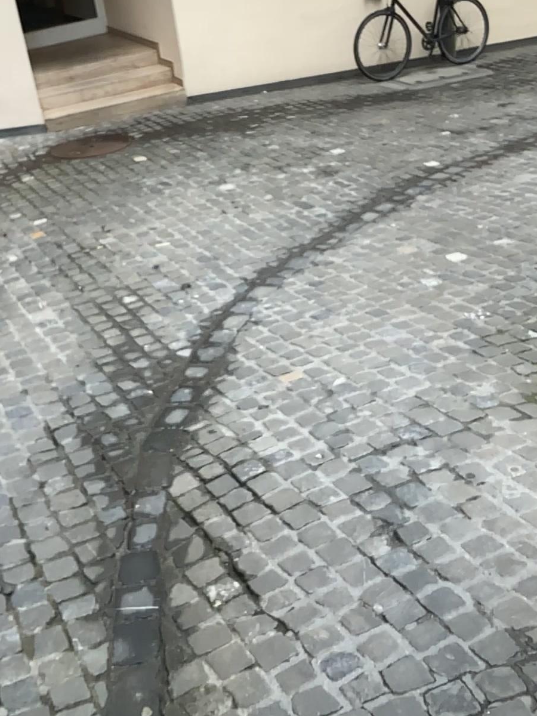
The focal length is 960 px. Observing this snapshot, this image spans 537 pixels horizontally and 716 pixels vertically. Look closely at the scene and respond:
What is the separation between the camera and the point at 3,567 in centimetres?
279

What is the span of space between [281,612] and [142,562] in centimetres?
49

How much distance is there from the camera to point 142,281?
4.86 metres

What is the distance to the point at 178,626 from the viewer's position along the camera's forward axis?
2.49 meters

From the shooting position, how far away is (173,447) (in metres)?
3.32

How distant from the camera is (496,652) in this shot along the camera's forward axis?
2210 millimetres

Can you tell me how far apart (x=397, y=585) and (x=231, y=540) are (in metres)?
0.52

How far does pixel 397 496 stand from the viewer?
2824 mm

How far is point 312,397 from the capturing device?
3484mm

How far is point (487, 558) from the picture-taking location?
8.24 feet

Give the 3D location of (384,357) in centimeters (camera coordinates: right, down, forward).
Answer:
(44, 0, 372)

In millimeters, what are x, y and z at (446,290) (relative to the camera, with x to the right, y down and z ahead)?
(795, -304, 4329)

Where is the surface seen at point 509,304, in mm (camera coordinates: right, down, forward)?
(1020, -232, 4131)

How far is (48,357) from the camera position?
4121 millimetres
